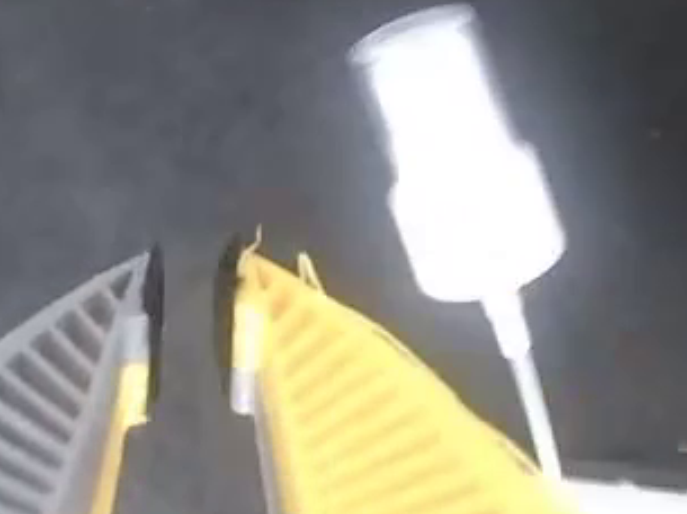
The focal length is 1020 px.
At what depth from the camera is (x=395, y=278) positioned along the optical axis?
0.190 metres

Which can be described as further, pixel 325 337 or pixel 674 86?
pixel 674 86

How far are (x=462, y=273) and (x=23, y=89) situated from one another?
0.277 feet

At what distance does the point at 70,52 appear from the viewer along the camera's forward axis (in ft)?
0.539

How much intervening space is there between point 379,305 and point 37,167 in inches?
2.63

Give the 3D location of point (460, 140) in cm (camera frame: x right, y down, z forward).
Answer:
(2.0, -2.0, 17.6)

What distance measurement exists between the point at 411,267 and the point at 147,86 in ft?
0.190

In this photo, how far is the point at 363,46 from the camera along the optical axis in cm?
16.7

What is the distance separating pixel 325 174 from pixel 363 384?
0.238 ft

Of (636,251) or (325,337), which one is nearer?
(325,337)

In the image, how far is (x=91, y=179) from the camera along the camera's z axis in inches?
6.91

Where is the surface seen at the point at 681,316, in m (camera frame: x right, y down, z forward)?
(0.062, 0.011, 0.198)

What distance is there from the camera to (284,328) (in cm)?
12.2

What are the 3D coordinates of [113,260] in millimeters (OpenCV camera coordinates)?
(-41, 1, 183)

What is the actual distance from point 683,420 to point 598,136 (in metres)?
0.065

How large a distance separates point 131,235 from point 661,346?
0.331ft

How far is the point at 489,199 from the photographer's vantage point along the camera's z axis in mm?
182

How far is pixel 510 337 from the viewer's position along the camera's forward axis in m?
0.198

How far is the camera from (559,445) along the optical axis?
212 mm

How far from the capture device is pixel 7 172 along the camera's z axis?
174 millimetres
